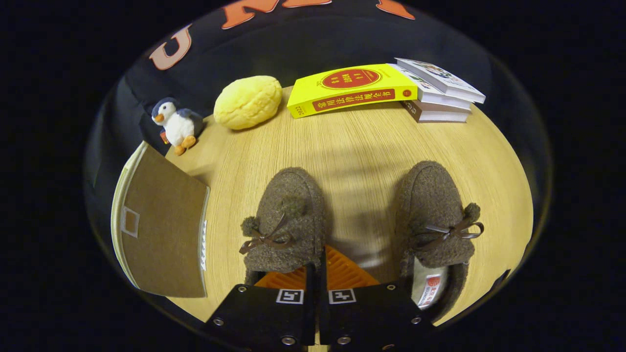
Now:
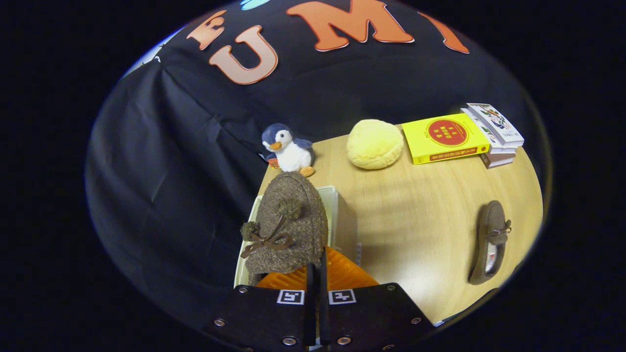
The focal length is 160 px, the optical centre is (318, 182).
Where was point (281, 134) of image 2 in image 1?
[164, 106]
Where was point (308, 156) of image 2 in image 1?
[190, 125]
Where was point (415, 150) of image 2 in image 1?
[294, 98]
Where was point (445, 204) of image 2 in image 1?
[330, 167]
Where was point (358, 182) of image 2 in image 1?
[226, 146]
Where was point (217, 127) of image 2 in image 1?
[141, 111]
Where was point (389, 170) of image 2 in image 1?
[261, 128]
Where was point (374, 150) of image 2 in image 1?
[232, 103]
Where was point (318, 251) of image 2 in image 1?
on the gripper
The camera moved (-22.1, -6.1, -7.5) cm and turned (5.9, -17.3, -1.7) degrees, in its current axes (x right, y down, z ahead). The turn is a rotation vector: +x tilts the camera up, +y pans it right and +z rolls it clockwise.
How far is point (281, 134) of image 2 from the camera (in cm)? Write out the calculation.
Match in image 1: (164, 106)
Lens distortion: too large to triangulate
Depth by eye: about 44.9 cm
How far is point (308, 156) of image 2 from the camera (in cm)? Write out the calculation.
Match in image 1: (190, 125)
Lens distortion: too large to triangulate
Depth by eye: about 51.8 cm
